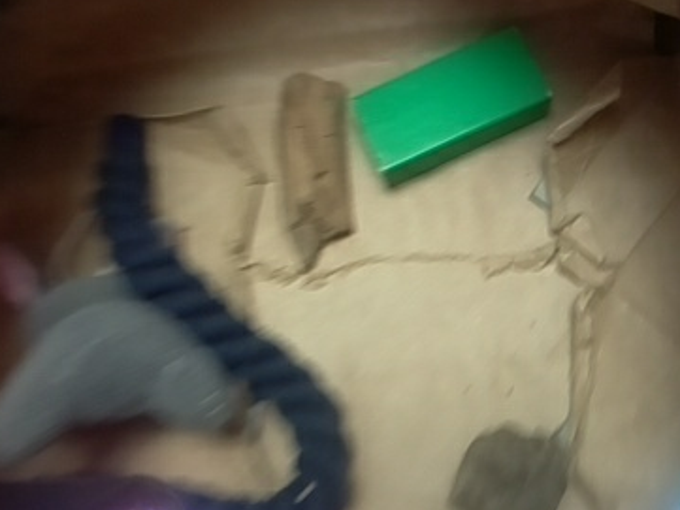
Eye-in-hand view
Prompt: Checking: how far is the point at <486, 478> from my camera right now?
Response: ~7.1 in

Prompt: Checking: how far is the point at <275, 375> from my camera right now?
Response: ~7.4 in

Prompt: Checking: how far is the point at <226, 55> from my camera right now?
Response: ~8.8 in

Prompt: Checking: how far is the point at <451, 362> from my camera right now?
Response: ~8.0 in

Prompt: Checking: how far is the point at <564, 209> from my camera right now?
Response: ~8.1 in

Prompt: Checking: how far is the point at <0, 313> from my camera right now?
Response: ~8.0 in

